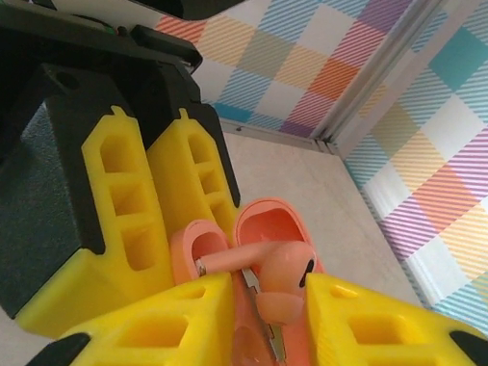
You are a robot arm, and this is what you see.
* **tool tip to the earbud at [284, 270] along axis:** 0.3 inches
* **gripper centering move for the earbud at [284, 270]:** Right by 0.2 inches, up by 0.0 inches
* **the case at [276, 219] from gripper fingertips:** 1.1 inches
